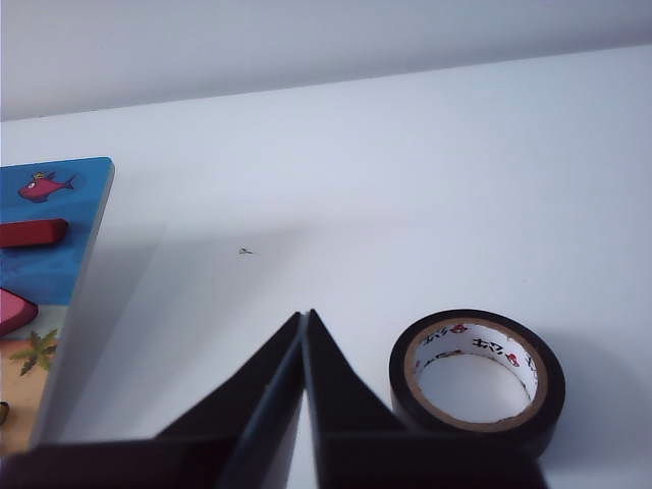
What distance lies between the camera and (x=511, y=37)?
1.770 feet

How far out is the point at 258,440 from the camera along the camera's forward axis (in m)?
0.07

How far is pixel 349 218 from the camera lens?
316mm

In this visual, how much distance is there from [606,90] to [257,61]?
0.37 meters

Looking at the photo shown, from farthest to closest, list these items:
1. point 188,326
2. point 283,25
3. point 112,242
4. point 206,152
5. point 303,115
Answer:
point 283,25
point 303,115
point 206,152
point 112,242
point 188,326

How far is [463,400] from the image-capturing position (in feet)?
0.64

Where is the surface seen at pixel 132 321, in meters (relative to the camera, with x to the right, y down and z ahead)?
(-0.111, 0.044, 0.259)

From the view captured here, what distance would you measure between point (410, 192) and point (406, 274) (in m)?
0.09

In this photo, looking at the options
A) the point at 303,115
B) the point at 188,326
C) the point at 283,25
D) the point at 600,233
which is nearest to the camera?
the point at 188,326

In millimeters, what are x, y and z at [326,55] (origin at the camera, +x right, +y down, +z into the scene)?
(-6, -221, 548)

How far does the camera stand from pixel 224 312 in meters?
0.26

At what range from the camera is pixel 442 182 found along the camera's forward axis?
33.9 centimetres

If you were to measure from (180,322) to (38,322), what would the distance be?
0.07 meters

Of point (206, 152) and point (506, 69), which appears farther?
point (506, 69)

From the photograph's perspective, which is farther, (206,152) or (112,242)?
(206,152)

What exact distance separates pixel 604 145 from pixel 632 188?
0.210 ft

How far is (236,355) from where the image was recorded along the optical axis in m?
0.23

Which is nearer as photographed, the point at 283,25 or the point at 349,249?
the point at 349,249

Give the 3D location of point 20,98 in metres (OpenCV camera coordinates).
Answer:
(-0.385, -0.179, 0.574)

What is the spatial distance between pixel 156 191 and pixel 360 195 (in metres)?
0.17

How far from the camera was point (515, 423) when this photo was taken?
16.0 centimetres

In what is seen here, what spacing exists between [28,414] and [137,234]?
0.15m

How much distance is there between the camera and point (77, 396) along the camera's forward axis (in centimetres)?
22.3
